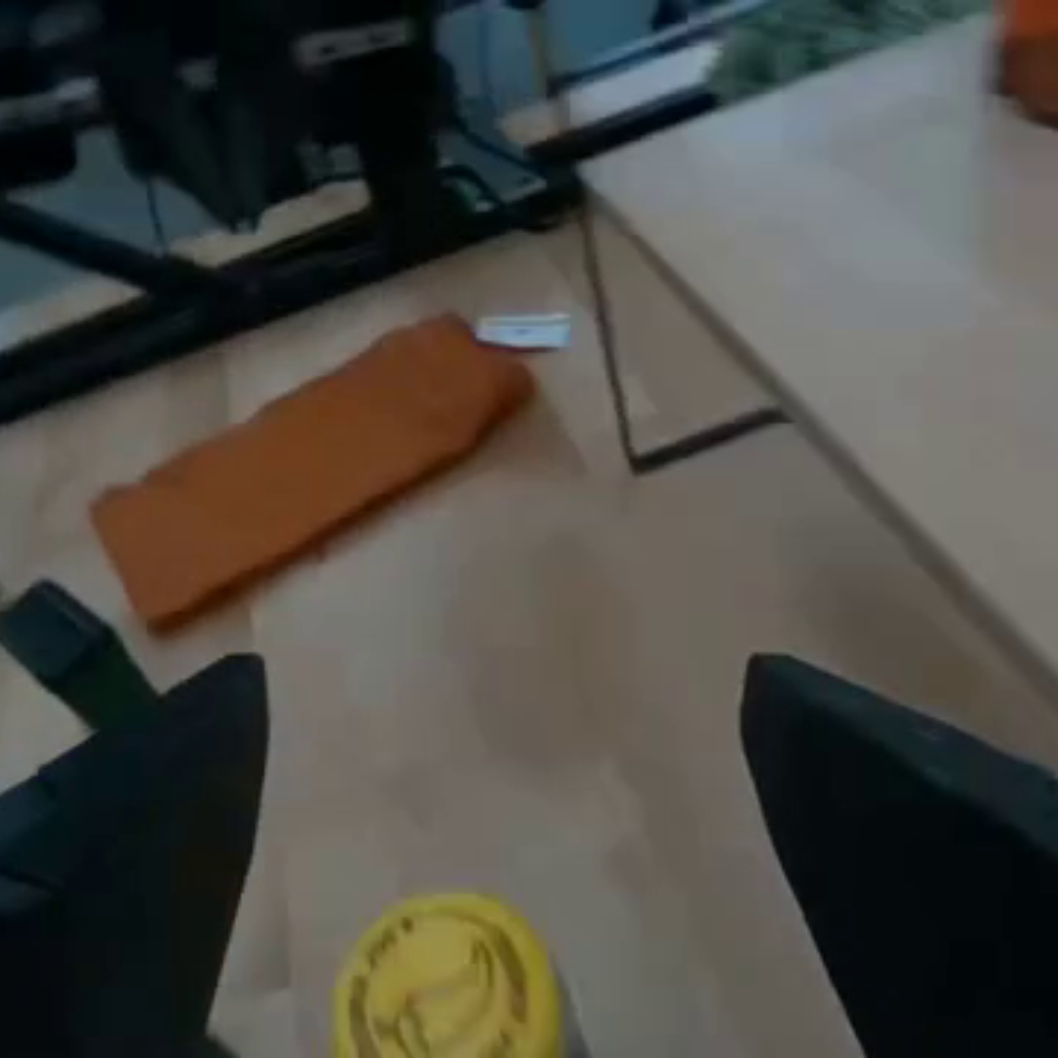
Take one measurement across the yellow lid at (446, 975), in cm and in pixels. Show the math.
Real size ≈ 4.6 cm
Opposite edges: (339, 975), (553, 975)
Size in the image = 553 - 339 = 214 px
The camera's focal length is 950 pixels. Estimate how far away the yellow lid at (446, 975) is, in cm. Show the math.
Depth = focal length * real size / size in the image = 950 * 4.6 / 214 = 20.4 cm
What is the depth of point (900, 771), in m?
0.076
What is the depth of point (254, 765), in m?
0.099
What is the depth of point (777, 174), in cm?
31.2
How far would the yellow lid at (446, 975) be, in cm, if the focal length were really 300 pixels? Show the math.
Depth = focal length * real size / size in the image = 300 * 4.6 / 214 = 6.4 cm
